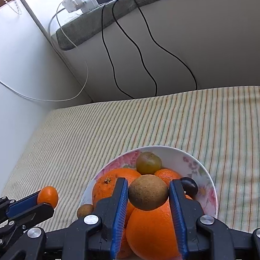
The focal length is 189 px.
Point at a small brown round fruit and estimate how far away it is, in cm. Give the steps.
Location: (148, 192)
Edge pixels: (134, 206), (161, 179)
Apparent size = √((161 − 134)² + (206 − 179)²) = 38 px
Actual size ≈ 2.4 cm
Depth = focal length × actual size ÷ apparent size = 189 × 2.4 ÷ 38 = 11.9 cm
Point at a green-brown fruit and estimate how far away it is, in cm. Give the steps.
Location: (148, 162)
Edge pixels: (135, 163), (161, 162)
Apparent size = √((161 − 135)² + (163 − 162)²) = 26 px
Actual size ≈ 3.2 cm
Depth = focal length × actual size ÷ apparent size = 189 × 3.2 ÷ 26 = 23.3 cm
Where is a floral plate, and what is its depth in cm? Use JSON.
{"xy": [201, 171], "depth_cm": 20.3}
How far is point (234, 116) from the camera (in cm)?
26.4
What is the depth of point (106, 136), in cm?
35.5
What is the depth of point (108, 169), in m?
0.263
